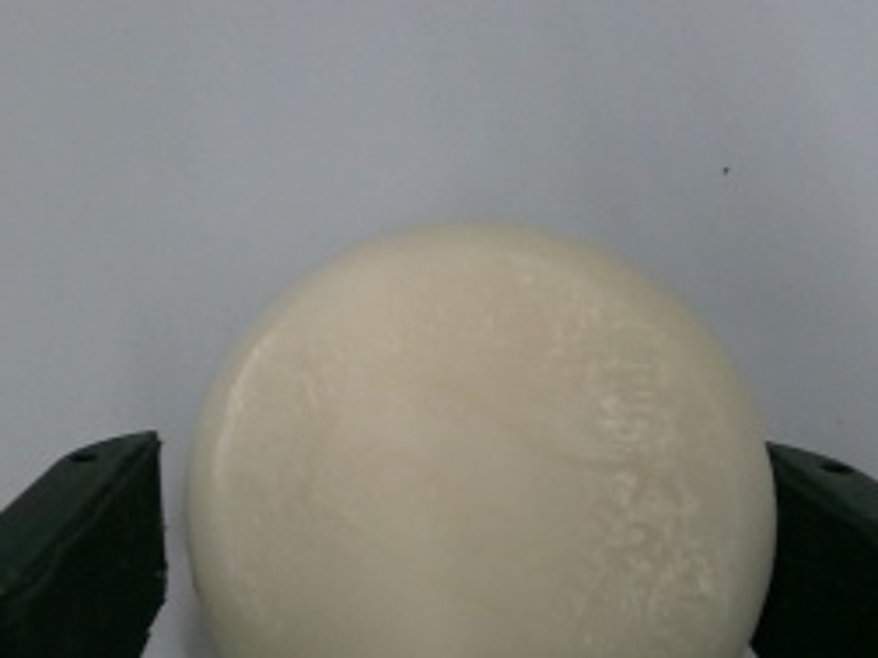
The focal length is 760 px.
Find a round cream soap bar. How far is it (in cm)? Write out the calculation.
Position in the image: (480, 481)
Endpoints: (190, 516), (774, 516)
Span in pixels = 774 - 190 = 584 px
Real span ≈ 5.8 cm
Depth = focal length × real span / span in pixels = 760 × 5.8 / 584 = 7.5 cm
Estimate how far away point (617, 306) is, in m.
0.080
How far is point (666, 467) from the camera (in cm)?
7.6
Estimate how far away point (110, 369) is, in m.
0.117
